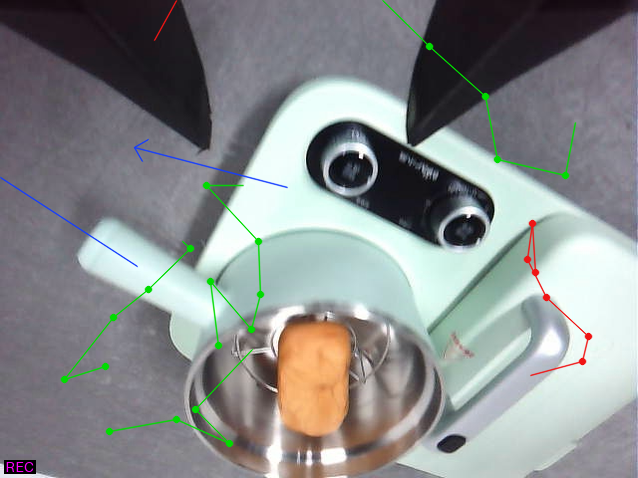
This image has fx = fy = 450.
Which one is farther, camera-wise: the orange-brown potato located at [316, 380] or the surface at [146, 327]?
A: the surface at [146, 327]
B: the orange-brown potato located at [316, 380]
A
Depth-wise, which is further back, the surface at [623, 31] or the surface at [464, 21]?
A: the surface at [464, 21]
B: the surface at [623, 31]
B
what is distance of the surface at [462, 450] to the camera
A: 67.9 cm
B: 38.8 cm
B
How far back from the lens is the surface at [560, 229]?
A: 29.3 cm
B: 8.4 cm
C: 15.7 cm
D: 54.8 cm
A
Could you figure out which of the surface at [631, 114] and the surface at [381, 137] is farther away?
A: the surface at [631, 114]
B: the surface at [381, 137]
A
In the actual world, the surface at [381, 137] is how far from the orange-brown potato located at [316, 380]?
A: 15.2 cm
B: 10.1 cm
A
